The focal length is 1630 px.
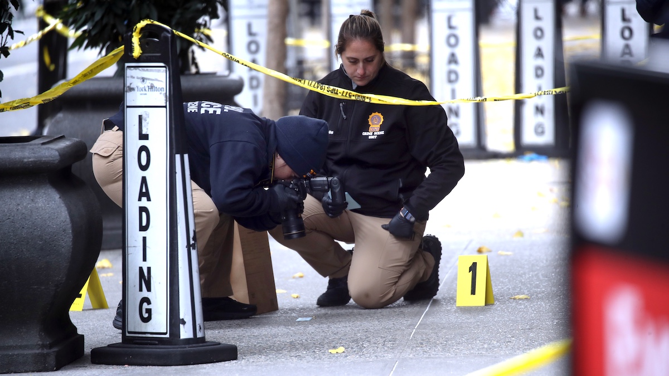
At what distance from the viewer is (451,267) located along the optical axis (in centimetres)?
1063

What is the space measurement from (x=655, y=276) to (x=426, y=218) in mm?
5859

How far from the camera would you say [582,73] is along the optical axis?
104 inches

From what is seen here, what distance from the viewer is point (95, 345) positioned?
23.7 ft

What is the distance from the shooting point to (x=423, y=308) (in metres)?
8.48

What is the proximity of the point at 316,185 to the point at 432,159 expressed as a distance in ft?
2.29

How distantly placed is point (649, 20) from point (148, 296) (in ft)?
12.1

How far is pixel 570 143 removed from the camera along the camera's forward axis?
2.68 meters

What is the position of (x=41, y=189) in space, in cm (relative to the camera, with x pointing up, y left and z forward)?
(0, 113, 633)

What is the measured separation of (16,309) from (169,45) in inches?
46.2

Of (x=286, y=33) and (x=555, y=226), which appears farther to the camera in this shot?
(x=286, y=33)

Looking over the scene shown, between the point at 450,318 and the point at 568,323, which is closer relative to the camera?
the point at 568,323

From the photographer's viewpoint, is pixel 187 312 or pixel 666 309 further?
pixel 187 312

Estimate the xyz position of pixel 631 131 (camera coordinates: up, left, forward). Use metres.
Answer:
(0.09, -0.46, 2.54)

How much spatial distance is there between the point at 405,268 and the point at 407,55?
982 inches

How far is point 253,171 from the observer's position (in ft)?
22.7

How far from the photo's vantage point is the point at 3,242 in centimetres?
616

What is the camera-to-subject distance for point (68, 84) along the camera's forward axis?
23.3 ft

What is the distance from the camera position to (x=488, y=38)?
57.1m

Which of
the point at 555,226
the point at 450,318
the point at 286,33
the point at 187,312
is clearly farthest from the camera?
the point at 286,33

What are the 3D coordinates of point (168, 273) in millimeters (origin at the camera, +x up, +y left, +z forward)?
(-323, 625, 6156)

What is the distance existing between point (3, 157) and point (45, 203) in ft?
0.82

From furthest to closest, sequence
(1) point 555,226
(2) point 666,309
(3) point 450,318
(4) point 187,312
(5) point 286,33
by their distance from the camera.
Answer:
(5) point 286,33
(1) point 555,226
(3) point 450,318
(4) point 187,312
(2) point 666,309
